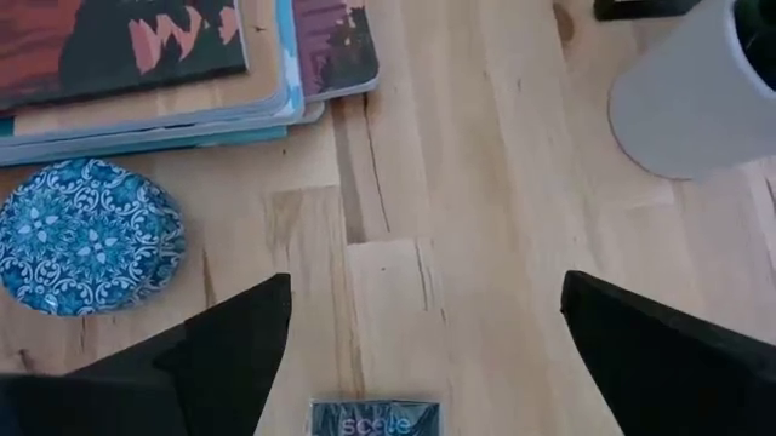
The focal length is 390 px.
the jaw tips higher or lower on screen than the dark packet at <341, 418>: Higher.
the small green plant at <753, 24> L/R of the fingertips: Right.
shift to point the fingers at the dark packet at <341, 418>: Left 3 centimeters and down 9 centimeters.
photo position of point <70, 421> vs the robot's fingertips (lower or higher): Lower.
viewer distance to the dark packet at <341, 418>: 18 centimeters.
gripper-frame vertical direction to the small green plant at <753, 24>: Up.
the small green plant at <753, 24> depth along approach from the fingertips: 6 centimeters.
